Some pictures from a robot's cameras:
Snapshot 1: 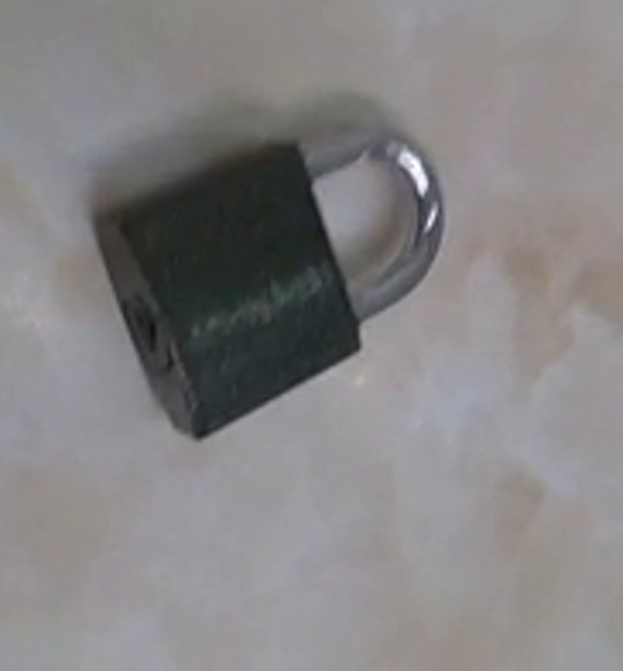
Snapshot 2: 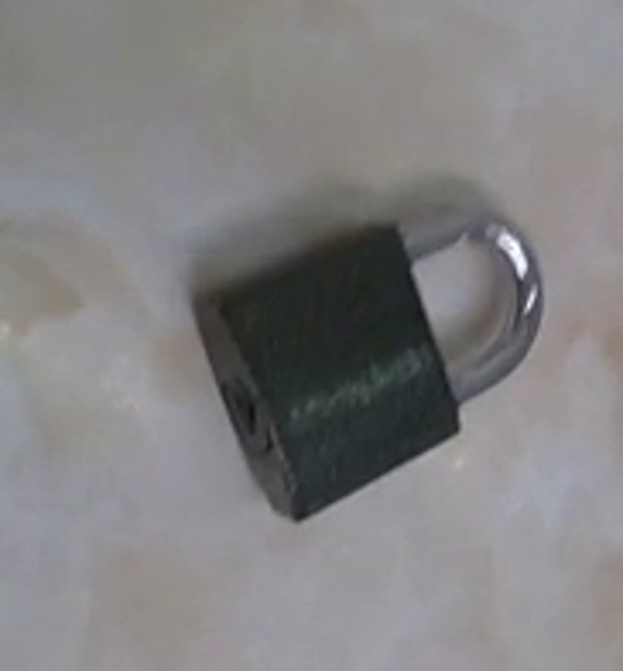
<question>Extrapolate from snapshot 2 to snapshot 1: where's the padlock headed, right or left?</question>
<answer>left</answer>
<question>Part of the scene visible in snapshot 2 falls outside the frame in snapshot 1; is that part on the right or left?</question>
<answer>left</answer>
